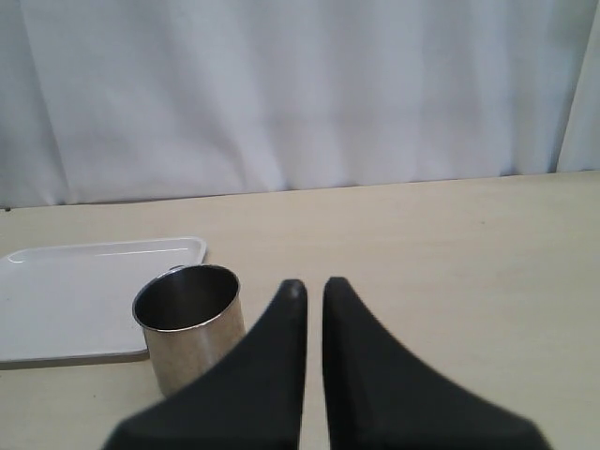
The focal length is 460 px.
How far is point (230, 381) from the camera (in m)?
0.069
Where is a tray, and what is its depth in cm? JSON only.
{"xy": [67, 295], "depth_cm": 51.6}
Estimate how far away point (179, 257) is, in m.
0.565
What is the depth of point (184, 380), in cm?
35.1
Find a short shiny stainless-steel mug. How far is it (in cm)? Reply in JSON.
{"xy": [188, 309], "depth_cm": 40.9}
